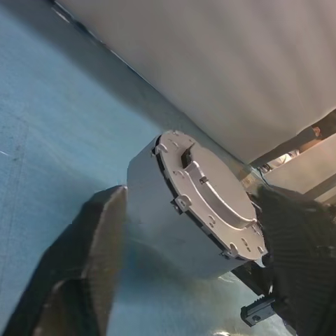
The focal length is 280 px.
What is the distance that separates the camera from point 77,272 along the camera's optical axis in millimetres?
62

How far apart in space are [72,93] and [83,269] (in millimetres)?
292

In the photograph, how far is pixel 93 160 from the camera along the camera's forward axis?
0.261 metres

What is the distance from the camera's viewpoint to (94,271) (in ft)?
0.215

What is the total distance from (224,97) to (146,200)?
1.819ft

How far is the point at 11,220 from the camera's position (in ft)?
0.503

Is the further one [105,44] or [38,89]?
[105,44]

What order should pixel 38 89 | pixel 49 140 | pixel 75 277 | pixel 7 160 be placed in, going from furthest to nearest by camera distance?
pixel 38 89 → pixel 49 140 → pixel 7 160 → pixel 75 277

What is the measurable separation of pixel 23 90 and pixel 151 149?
0.503 ft

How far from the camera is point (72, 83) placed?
13.18 inches

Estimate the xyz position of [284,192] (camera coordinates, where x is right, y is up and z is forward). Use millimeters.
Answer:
(39, -8, 91)

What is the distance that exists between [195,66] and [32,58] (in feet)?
1.191

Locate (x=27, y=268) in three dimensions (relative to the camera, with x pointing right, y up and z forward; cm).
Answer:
(-7.4, -5.3, 14.3)

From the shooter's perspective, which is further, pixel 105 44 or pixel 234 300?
pixel 105 44

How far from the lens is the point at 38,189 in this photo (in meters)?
0.183

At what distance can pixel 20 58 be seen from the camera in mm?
277

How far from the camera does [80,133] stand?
0.274 metres
